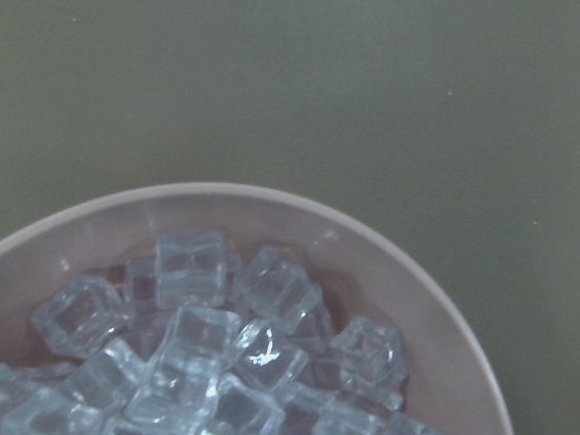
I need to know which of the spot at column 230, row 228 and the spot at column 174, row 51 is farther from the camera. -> spot at column 174, row 51
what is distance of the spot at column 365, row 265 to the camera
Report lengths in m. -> 0.173
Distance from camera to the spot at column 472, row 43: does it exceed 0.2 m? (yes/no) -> yes
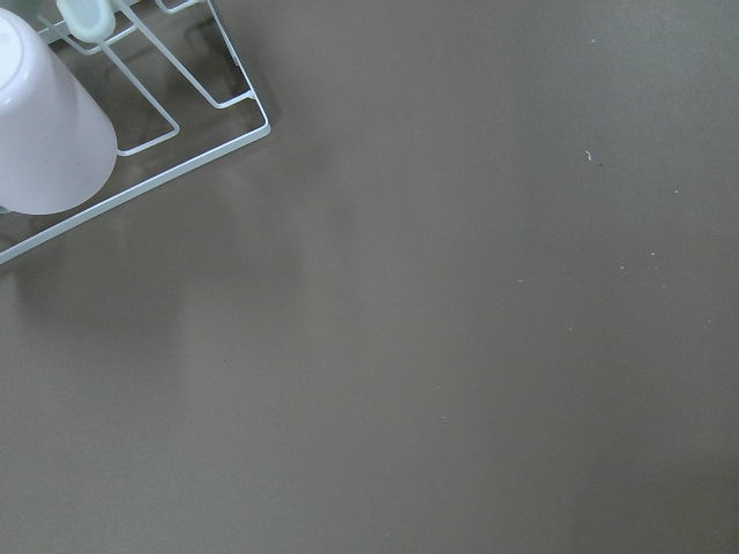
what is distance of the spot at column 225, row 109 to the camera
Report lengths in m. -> 0.381
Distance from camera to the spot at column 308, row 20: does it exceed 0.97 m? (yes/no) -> no
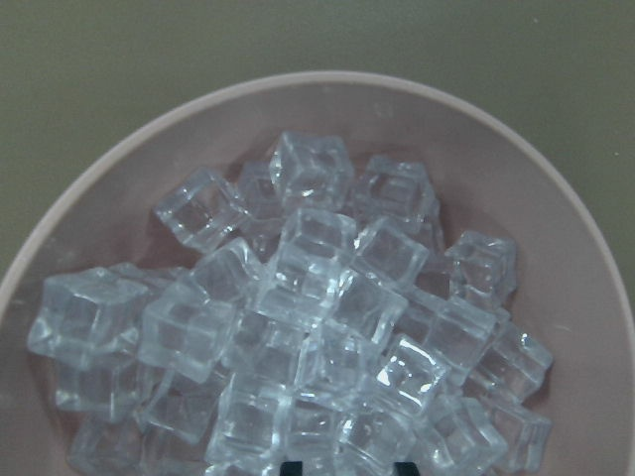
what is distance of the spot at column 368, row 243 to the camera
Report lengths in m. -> 0.172
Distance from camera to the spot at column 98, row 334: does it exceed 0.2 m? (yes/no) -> no
